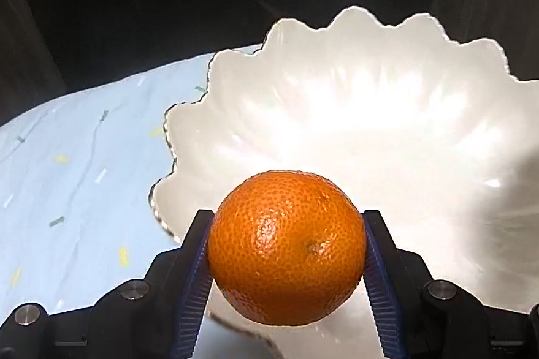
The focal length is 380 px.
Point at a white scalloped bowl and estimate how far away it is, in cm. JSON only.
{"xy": [422, 125], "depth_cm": 29.5}
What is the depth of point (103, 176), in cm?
27.8
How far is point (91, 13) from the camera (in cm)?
48.4
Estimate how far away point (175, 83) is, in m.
0.347
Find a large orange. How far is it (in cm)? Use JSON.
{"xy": [286, 247], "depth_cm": 8.9}
